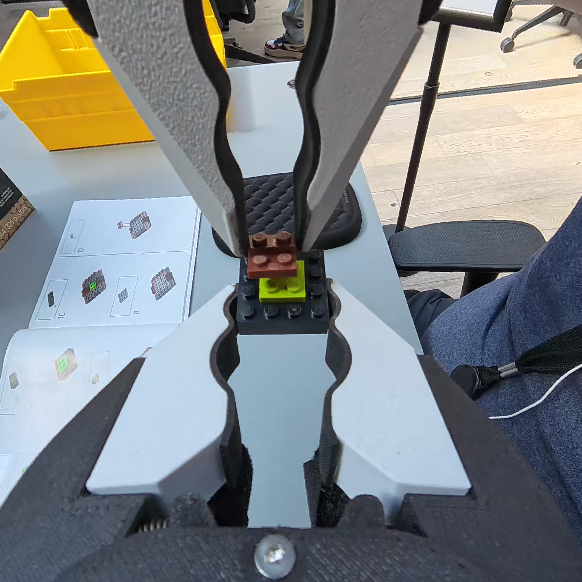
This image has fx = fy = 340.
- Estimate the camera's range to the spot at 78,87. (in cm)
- approx. 46.5 centimetres
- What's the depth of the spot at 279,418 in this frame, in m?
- approx. 0.309 metres
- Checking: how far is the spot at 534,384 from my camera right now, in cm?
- approx. 25.8 centimetres
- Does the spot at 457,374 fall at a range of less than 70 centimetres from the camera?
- yes
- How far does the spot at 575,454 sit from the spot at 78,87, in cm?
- approx. 64.6 centimetres
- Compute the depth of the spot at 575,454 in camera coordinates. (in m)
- approx. 0.227 metres
